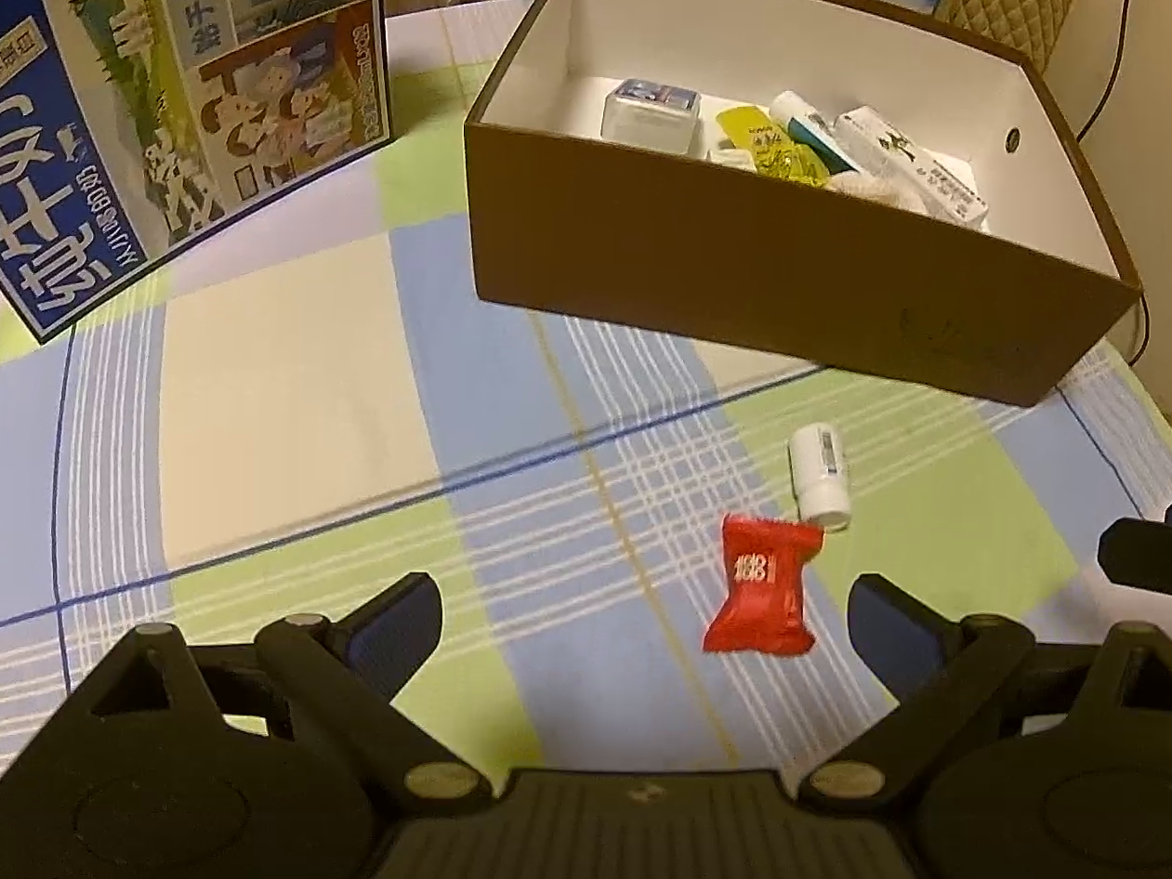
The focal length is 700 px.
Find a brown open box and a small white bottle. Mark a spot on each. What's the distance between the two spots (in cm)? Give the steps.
Brown open box: pixel (793, 270), depth ≈ 32.1 cm
Small white bottle: pixel (818, 469), depth ≈ 32.5 cm
Gap across the image ≈ 9.5 cm
Depth gap = 32.5 - 32.1 = 0.4 cm
Total distance = √(gap across the image² + depth gap²) = √(9.5² + 0.4²) = 9.5 cm
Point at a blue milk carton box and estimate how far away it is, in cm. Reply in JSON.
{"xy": [151, 74], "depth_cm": 25.6}
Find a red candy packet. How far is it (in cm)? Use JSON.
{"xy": [763, 597], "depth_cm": 29.6}
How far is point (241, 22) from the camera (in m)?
0.273
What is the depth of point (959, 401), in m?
0.389
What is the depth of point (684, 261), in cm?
32.6
